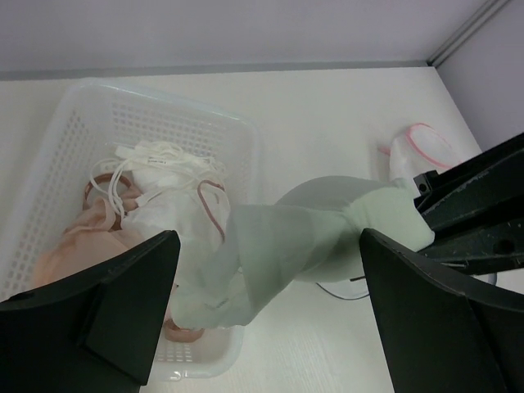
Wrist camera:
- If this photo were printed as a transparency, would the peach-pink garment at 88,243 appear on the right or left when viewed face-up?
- left
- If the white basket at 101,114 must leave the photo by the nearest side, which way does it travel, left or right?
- left
